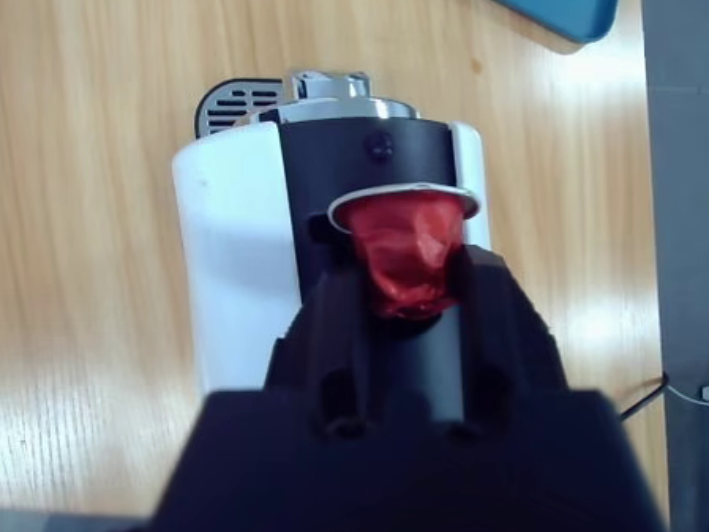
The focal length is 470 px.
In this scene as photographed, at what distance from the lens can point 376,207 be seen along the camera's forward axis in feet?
0.353

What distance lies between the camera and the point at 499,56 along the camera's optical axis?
379mm

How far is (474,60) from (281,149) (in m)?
0.305

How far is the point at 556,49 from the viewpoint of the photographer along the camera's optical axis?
39.5cm

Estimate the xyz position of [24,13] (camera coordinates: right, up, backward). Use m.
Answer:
(-0.188, 0.144, -0.289)

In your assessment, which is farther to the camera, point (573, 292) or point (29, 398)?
point (573, 292)

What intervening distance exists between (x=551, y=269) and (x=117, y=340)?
1.103ft

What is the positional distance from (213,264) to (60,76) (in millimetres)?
237

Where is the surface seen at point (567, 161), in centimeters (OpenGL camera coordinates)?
(18.8, 9.3, -40.1)

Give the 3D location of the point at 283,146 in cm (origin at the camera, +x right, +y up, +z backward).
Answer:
(-1.8, 3.1, -12.4)

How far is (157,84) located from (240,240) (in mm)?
230

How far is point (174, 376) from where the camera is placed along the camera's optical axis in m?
0.315

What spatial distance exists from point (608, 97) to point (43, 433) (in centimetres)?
50.3

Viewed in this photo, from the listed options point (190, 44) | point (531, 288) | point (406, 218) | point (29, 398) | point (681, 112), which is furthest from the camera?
point (681, 112)

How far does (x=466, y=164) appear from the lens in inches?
5.61

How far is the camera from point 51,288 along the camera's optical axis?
29.5 cm

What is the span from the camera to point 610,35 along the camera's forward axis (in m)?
0.411

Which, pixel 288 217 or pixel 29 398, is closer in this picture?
pixel 288 217

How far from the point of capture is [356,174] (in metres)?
0.125

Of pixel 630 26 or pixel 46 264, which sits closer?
pixel 46 264

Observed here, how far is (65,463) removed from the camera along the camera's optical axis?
0.981 feet

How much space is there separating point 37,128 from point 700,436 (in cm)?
195.7

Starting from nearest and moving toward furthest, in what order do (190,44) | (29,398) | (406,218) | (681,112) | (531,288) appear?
(406,218) < (29,398) < (190,44) < (531,288) < (681,112)
